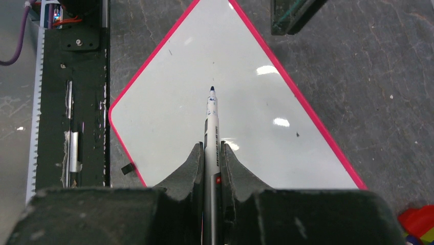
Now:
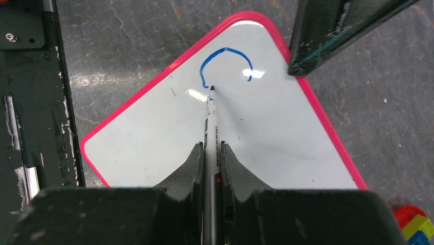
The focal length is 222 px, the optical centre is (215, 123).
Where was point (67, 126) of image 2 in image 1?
[103, 103]
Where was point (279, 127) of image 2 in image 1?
[237, 63]
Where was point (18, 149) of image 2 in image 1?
[69, 118]
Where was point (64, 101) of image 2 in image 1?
[105, 86]
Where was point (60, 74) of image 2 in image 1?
[105, 67]
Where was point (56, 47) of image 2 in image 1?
[105, 49]
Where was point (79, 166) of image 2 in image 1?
[108, 134]
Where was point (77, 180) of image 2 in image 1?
[104, 145]
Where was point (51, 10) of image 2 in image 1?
[106, 26]
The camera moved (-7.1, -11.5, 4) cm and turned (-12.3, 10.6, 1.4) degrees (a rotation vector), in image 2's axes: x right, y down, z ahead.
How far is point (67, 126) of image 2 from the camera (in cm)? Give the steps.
Match in image 1: (103, 103)
Lens distortion: small
Corrected for the turn = (103, 103) rotated by (12.3, -10.6, -1.4) degrees = (37, 51)
Parallax in y = 51 - 126 = -75 px
Pixels from centre = 51 - 123 = -72 px
Depth = (focal length × move down - pixels from centre × move ahead) / parallax = (222 × (-11.5) - (-72) × 4) / (-75) = (-2553 - (-288)) / (-75) = -2265 / (-75) = 30.2 cm
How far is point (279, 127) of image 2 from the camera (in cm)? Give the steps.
Match in image 1: (237, 63)
Lens distortion: small
Corrected for the turn = (237, 63) rotated by (12.3, -10.6, -1.4) degrees = (194, 8)
Parallax in y = 8 - 127 = -119 px
Pixels from centre = 8 - 123 = -115 px
Depth = (focal length × move down - pixels from centre × move ahead) / parallax = (222 × (-11.5) - (-115) × 4) / (-119) = (-2553 - (-460)) / (-119) = -2093 / (-119) = 17.6 cm
